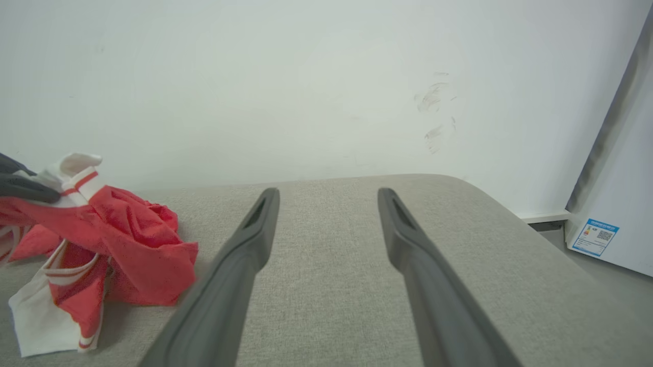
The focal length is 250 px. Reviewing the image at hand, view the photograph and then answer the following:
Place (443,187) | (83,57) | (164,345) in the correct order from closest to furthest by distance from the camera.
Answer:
(164,345) < (443,187) < (83,57)

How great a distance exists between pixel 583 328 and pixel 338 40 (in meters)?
0.59

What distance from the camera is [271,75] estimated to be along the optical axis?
0.56 meters

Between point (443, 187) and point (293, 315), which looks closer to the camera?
point (293, 315)

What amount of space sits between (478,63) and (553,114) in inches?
11.54

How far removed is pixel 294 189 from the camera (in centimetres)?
43.6

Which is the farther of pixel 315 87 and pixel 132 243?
pixel 315 87

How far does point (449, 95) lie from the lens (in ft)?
2.01

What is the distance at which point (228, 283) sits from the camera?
69 millimetres

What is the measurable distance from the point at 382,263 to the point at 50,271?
0.29 m

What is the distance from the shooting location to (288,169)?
663 mm

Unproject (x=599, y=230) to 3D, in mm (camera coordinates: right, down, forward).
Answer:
(777, 138, 662)

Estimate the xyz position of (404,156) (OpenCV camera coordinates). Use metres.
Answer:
(0.215, -0.070, 0.675)

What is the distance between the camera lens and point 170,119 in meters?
0.58

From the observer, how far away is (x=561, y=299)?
0.762ft

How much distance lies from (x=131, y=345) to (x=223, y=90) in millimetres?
507

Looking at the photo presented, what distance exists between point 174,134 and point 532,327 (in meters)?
0.71

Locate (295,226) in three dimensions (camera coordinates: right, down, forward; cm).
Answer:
(-4.0, 6.0, 33.3)

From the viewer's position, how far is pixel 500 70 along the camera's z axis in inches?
23.48

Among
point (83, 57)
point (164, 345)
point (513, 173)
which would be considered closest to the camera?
point (164, 345)

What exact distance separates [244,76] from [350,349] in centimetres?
55.3

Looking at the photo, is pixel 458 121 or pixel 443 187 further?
pixel 458 121

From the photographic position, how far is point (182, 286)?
0.22 m
